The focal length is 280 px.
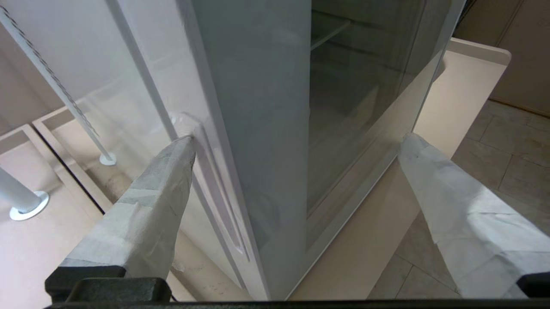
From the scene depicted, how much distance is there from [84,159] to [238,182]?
1.789 ft

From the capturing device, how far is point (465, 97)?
61.9cm

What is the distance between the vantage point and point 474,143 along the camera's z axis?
5.775ft

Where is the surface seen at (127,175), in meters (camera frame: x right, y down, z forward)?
(-0.265, 0.029, 0.498)

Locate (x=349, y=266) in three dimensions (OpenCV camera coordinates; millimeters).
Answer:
(100, 147, 381)

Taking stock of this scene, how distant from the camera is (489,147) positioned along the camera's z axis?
174.1 centimetres

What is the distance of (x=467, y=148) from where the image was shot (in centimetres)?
172.9

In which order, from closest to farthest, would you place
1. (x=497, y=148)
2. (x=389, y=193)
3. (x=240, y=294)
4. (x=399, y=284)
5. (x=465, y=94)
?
(x=240, y=294)
(x=389, y=193)
(x=465, y=94)
(x=399, y=284)
(x=497, y=148)

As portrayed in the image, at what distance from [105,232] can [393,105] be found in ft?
1.060

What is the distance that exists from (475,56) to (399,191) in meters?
0.492

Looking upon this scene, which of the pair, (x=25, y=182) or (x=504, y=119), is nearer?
(x=25, y=182)

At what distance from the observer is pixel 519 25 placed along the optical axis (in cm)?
162.7

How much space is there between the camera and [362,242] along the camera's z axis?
1.321ft

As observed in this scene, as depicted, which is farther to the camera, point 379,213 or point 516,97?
point 516,97

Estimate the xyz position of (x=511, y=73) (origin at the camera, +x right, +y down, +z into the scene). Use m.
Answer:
(1.509, -0.551, 1.792)

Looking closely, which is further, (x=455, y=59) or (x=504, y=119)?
(x=504, y=119)

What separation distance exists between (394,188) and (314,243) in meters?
0.204

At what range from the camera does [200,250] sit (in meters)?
0.408

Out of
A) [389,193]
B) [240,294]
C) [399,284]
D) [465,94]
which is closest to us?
[240,294]

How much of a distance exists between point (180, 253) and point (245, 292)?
0.377 feet

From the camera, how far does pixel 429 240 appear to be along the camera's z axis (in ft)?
4.360

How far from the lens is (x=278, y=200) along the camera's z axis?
0.201 m
